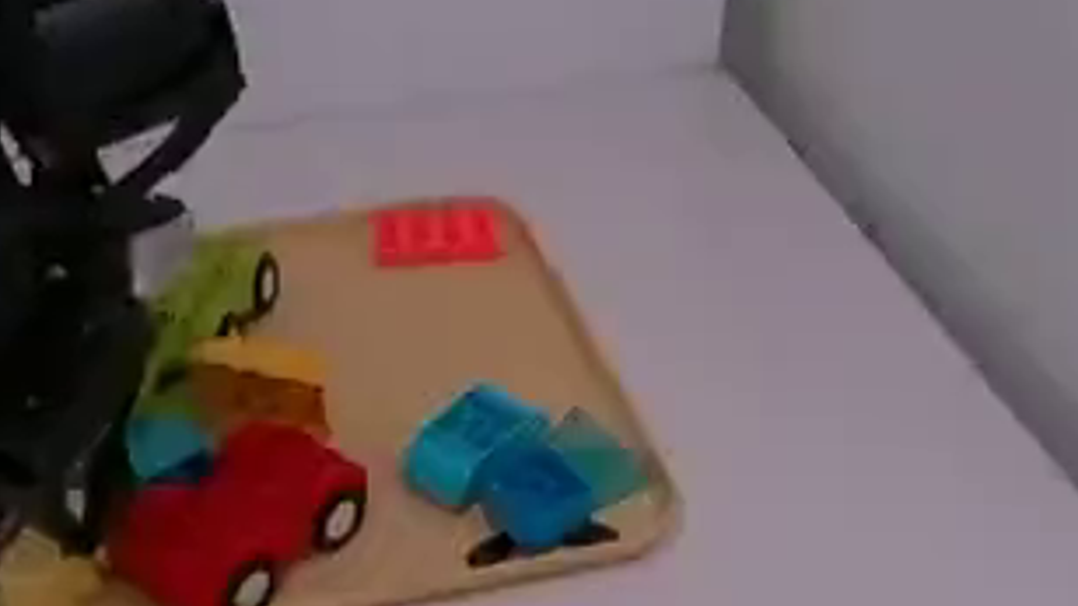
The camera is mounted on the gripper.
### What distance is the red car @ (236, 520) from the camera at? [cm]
52.0 cm

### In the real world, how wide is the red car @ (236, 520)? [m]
0.052 m

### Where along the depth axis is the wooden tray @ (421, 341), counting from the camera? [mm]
652 mm

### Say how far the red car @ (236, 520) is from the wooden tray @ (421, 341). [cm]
16.3 cm

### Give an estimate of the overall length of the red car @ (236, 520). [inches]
3.7 in

